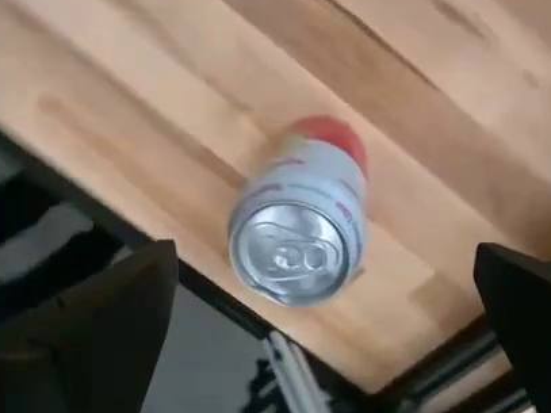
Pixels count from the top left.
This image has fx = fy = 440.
How far is the can from where the picture was taken? -> Roughly 186 mm from the viewpoint.
Please work out how wide the can is. -> Probably around 58 mm.
